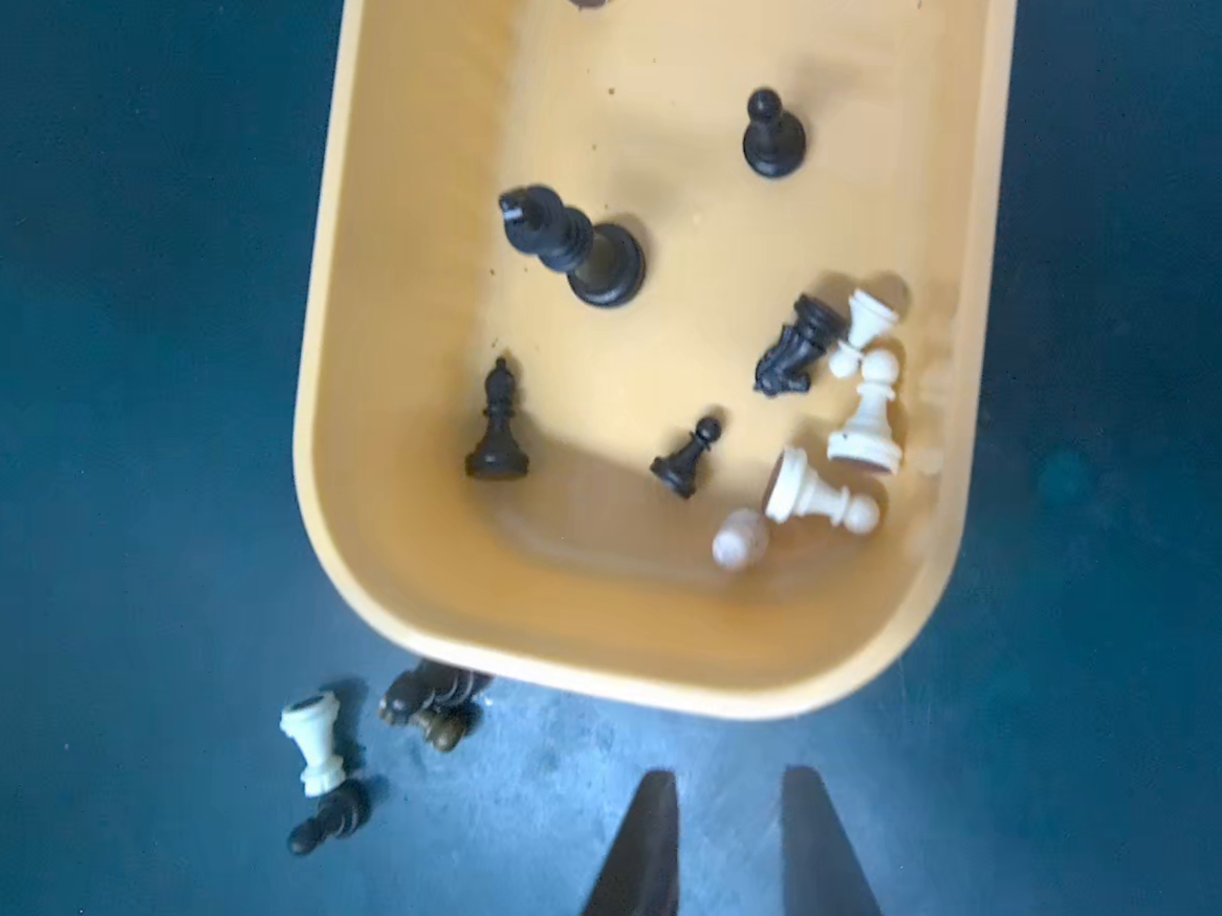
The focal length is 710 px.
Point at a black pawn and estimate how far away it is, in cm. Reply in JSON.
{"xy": [773, 136], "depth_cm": 21.1}
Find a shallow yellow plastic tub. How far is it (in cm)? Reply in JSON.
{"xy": [550, 578], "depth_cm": 21.7}
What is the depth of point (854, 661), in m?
0.151
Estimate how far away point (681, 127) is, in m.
0.234
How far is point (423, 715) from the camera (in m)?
0.234
